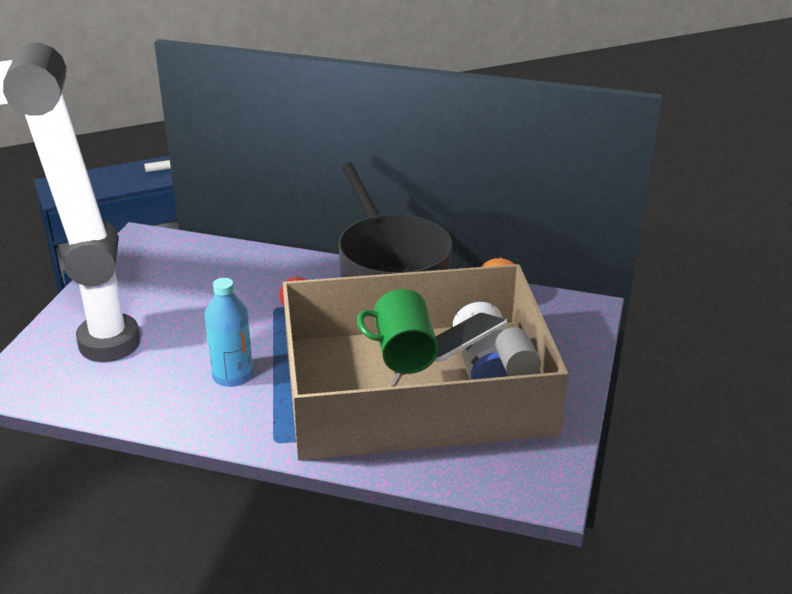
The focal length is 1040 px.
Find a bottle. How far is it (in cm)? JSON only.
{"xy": [228, 337], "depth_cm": 161.8}
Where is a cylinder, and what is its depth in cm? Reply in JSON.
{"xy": [517, 352], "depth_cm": 152.2}
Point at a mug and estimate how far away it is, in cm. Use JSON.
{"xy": [399, 320], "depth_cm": 154.1}
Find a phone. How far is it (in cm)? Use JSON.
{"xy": [467, 334], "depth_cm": 161.5}
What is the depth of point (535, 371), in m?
1.541
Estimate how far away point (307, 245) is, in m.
2.292
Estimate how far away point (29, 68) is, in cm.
143.7
